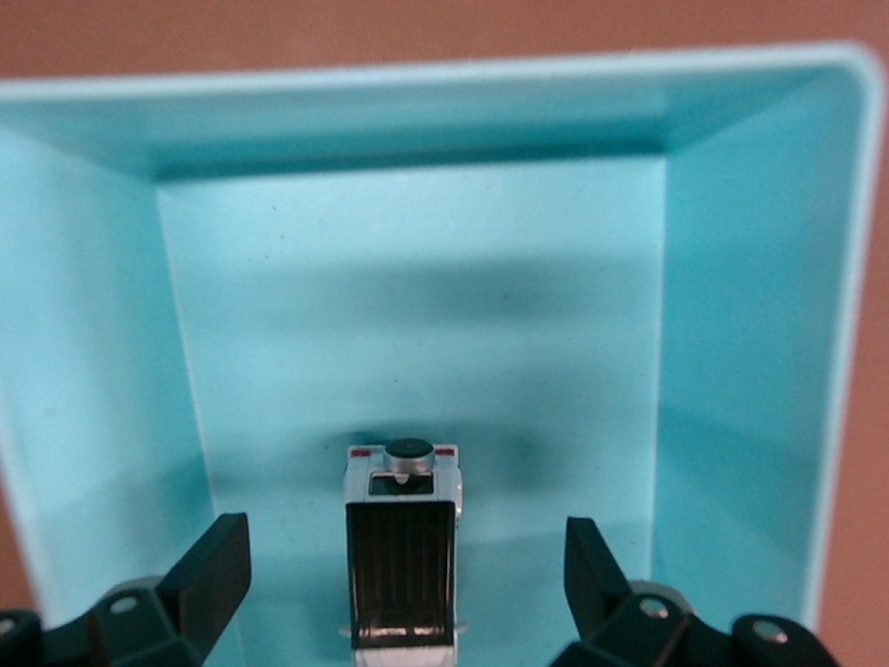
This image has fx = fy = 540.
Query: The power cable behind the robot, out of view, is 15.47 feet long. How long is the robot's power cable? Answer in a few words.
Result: 15.47 feet
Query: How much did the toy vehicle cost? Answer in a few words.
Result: Can't tell from the photo.
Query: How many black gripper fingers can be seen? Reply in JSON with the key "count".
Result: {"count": 2}
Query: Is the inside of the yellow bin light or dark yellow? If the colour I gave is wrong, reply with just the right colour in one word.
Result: Blue
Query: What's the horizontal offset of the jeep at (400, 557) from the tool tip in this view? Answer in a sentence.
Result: The left/right displacement of the jeep at (400, 557) relative to the tool tip is 0.007 m left.
